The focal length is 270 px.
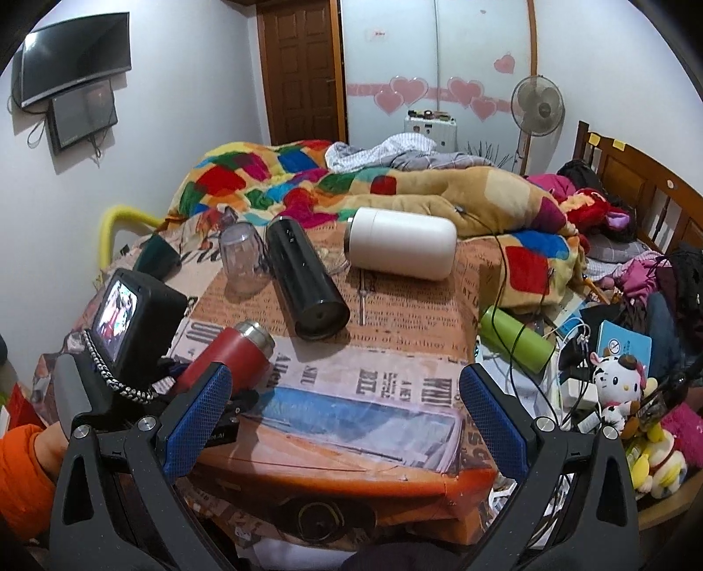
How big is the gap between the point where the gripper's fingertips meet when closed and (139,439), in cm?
9.7

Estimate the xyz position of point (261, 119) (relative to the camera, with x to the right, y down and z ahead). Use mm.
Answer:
(-887, -1868, 2442)

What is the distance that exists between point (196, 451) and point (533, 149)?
7.947ft

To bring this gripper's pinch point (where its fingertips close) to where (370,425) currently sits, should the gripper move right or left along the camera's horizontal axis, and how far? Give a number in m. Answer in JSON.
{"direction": "right", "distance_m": 0.024}

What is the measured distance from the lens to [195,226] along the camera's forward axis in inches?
26.42

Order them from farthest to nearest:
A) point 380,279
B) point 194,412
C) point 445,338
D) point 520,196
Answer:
point 520,196
point 380,279
point 445,338
point 194,412

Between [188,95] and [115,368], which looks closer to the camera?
[115,368]

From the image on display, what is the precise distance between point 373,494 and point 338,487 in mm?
32

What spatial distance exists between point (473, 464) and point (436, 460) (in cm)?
3.6

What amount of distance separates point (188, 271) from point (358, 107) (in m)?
1.960

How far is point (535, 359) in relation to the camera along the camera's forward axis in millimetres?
382

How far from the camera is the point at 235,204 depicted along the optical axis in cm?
73.0

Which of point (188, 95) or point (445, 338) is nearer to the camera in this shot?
point (445, 338)

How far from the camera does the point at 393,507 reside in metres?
0.195

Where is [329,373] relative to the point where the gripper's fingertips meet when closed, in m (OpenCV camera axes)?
(-0.016, 0.050, 0.147)

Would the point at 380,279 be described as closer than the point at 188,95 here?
Yes

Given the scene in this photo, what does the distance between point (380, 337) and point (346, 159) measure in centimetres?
88.2

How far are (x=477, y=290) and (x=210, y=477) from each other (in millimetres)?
492

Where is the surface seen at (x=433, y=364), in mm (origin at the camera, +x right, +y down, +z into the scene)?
(96, 78, 270)

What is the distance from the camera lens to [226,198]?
72.8 centimetres

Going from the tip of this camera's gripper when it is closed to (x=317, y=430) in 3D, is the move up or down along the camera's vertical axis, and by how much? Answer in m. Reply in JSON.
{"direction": "down", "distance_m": 0.095}

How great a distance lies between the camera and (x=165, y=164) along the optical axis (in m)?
1.348

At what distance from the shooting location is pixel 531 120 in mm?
1097

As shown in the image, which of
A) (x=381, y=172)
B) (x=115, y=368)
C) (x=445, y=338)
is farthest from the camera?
(x=381, y=172)

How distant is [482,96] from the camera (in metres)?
1.453

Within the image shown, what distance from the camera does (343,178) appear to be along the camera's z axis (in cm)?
82.1

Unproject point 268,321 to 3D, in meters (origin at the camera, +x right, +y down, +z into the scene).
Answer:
(-0.094, 0.039, 0.333)
